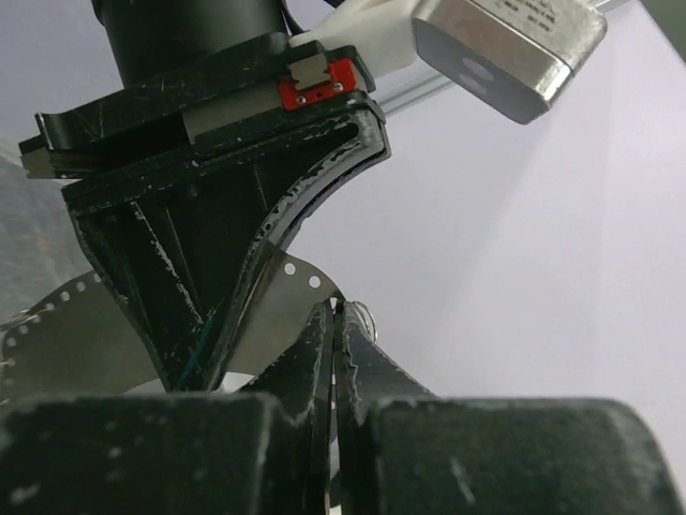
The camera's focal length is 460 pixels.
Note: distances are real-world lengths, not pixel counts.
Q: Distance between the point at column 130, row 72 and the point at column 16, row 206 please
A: Approximately 50 cm
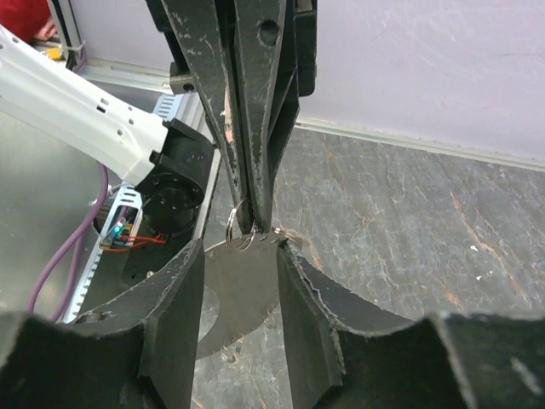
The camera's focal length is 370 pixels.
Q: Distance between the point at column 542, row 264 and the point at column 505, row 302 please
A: Approximately 10 cm
